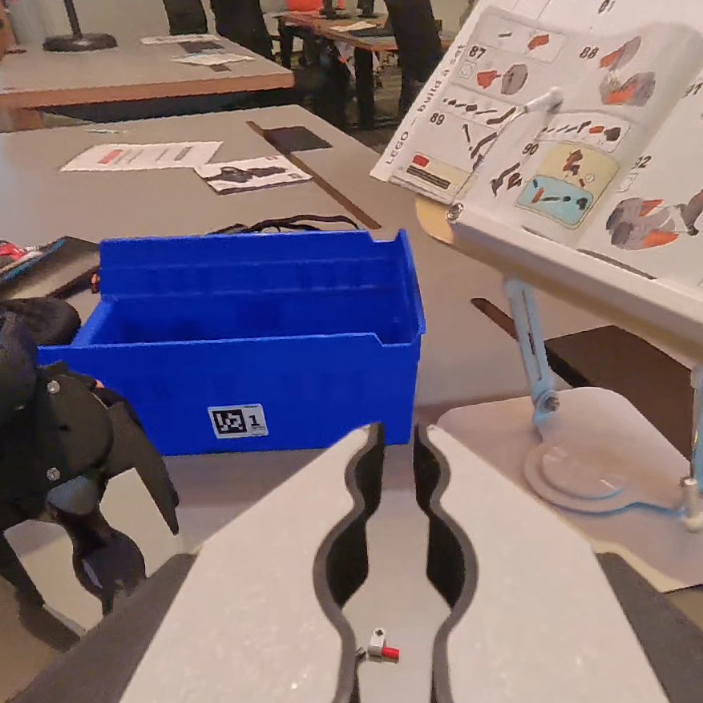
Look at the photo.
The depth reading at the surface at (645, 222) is 33.6cm.
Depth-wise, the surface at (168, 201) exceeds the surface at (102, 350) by 73.0cm.
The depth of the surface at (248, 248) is 64.2cm.
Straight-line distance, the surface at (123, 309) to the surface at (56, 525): 37.0cm.
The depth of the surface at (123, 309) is 66.2cm.
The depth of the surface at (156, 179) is 132.5cm.
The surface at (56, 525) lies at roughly 31.9cm from the camera.
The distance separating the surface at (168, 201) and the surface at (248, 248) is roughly 60.2cm.
